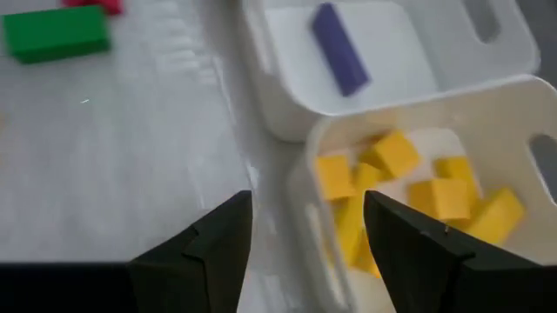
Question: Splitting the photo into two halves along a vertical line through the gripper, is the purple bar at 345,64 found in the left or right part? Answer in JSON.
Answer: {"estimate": "right"}

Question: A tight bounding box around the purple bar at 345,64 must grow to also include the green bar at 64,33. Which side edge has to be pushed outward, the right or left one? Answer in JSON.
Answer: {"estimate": "left"}

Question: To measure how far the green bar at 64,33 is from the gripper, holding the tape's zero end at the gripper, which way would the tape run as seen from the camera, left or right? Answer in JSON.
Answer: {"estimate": "left"}

